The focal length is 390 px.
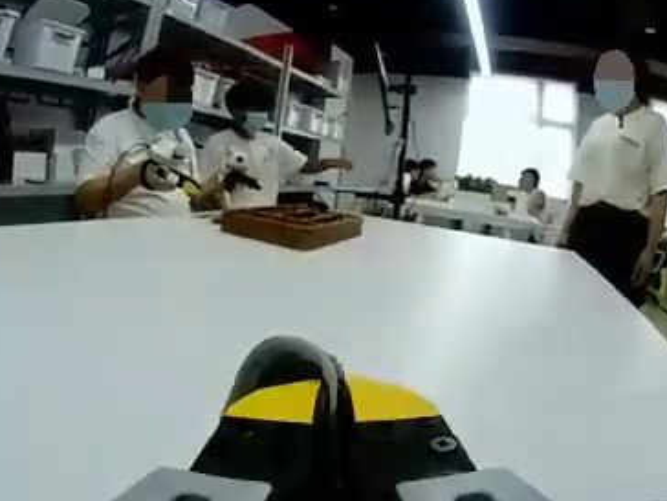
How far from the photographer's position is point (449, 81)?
15.793ft

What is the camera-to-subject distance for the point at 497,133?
15.390 ft

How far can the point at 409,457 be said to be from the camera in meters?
0.074

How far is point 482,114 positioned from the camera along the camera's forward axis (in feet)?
15.508

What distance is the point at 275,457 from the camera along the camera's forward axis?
0.073 meters

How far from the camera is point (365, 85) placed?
16.582 ft

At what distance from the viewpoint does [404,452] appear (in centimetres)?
7.6

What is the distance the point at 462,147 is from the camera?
16.219 feet
